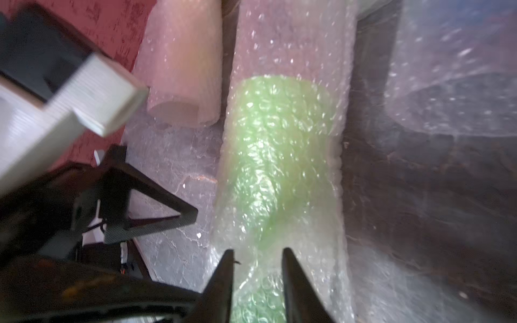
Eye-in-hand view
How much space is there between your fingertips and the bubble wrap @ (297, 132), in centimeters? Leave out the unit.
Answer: 7.7
